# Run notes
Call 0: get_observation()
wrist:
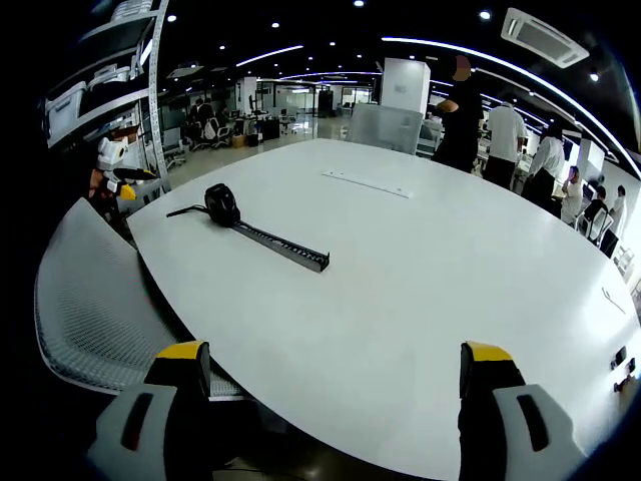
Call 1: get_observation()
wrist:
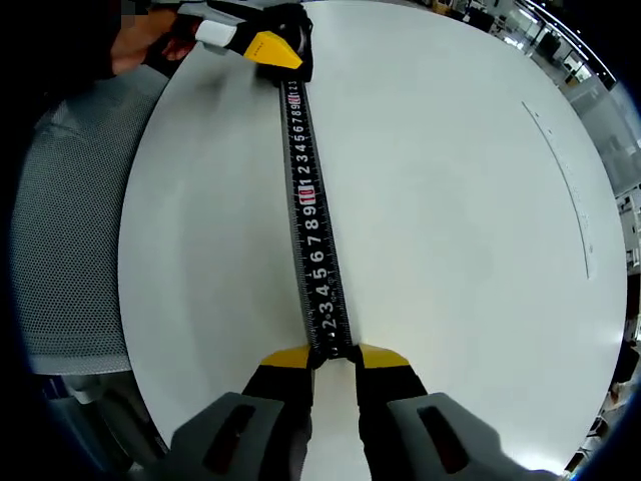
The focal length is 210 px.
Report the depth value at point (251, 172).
15.0 cm
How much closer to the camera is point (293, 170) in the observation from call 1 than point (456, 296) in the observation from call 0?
17.5 cm
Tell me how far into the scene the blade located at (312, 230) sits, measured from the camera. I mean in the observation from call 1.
11.9 cm
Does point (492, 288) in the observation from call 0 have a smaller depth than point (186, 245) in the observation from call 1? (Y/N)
N
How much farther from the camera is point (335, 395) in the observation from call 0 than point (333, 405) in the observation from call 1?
7.3 cm
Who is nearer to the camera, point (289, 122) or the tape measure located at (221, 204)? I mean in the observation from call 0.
The tape measure located at (221, 204)
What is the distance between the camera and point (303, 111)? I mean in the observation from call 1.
13.7 cm
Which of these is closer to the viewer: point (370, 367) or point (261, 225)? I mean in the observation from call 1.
Point (370, 367)
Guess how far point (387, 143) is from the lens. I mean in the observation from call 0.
121.9 cm
